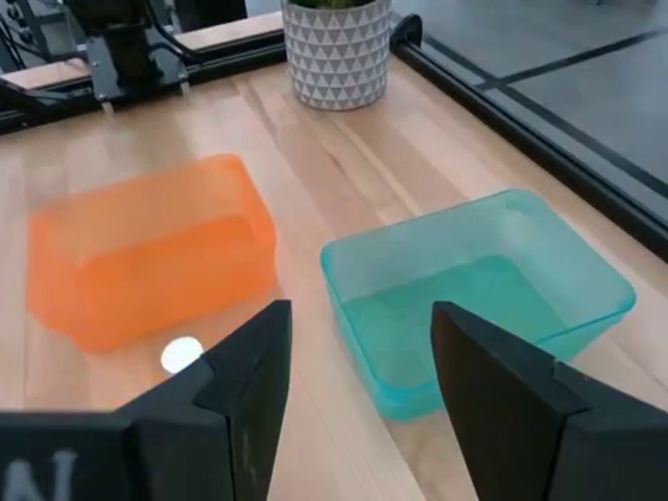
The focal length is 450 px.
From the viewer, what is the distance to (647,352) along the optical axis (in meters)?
0.347

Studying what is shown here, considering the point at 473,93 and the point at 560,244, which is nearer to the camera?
the point at 560,244

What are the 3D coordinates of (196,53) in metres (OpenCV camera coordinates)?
(-0.205, -0.294, 0.664)

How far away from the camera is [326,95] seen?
57.0 centimetres

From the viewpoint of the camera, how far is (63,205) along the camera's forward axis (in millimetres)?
384

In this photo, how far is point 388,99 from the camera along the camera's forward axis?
1.989ft

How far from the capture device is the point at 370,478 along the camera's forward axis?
0.290 metres

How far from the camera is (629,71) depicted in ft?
7.900

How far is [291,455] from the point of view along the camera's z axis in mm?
299

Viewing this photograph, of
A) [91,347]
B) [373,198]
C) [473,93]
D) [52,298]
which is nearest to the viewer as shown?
[52,298]

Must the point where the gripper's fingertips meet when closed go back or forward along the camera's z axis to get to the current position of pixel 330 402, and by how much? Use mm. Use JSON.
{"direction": "forward", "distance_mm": 215}

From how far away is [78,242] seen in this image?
41.5 cm

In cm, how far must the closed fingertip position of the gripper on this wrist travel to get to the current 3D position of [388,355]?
24.9

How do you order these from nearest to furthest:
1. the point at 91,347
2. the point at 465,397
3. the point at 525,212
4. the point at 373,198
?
the point at 465,397, the point at 91,347, the point at 525,212, the point at 373,198

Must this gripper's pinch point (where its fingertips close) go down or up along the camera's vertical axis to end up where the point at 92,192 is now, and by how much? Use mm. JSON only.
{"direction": "up", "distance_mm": 70}

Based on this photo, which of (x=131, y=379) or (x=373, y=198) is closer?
(x=131, y=379)

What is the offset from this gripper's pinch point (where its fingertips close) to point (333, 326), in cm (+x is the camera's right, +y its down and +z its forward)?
(-0.8, 4.3, 25.8)

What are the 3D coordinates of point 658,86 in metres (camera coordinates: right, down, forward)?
(1.633, -0.822, 2.306)

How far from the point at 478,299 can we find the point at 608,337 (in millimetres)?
101

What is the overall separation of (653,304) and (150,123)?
58.3cm

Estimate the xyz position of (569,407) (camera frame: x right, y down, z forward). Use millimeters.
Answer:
(32, 21, 61)

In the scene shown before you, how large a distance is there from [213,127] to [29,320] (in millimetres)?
313

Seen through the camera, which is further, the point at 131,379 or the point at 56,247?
the point at 56,247

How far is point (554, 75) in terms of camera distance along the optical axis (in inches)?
94.60

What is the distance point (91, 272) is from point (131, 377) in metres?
0.128

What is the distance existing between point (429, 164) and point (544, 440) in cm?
46.8

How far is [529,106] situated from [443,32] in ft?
2.881
